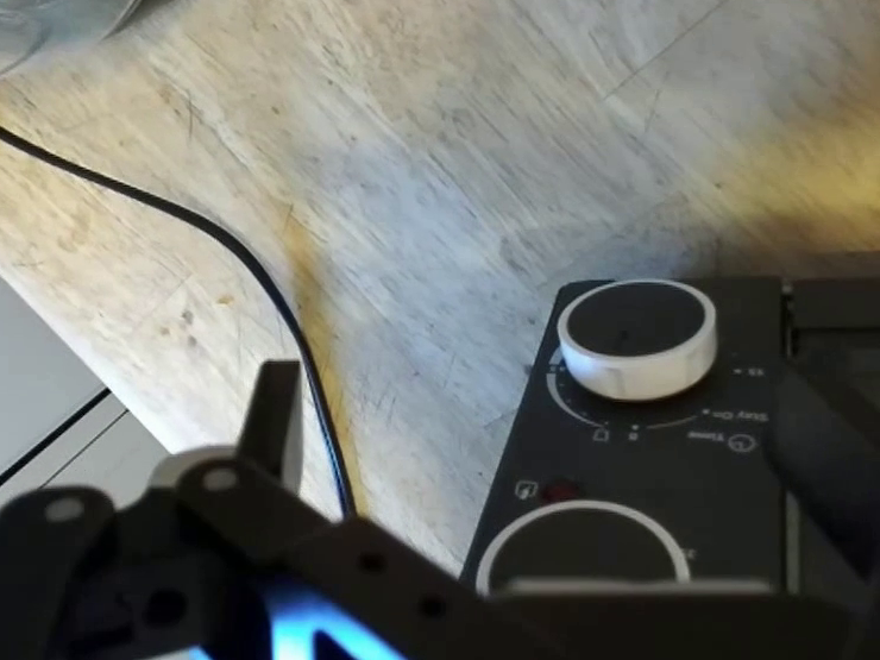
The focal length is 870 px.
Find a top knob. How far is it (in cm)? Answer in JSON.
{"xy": [641, 321], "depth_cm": 23.7}
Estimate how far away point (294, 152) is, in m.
0.35
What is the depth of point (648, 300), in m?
0.24
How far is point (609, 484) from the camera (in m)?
0.21
